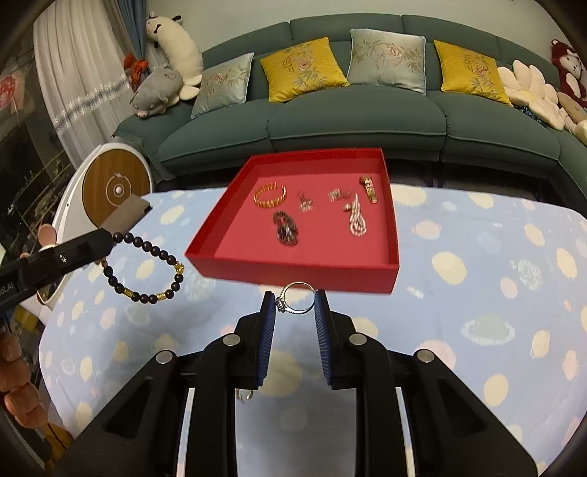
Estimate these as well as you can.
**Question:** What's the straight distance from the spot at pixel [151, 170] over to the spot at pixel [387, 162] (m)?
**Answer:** 1.37

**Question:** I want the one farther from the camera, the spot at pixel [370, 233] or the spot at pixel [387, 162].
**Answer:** spot at pixel [387, 162]

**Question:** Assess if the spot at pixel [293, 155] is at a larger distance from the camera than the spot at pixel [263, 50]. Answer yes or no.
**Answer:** no

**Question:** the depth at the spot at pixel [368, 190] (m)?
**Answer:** 0.33

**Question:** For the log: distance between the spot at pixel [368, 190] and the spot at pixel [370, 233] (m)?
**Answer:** 0.09

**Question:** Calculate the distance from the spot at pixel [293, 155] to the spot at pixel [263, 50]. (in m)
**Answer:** 1.29

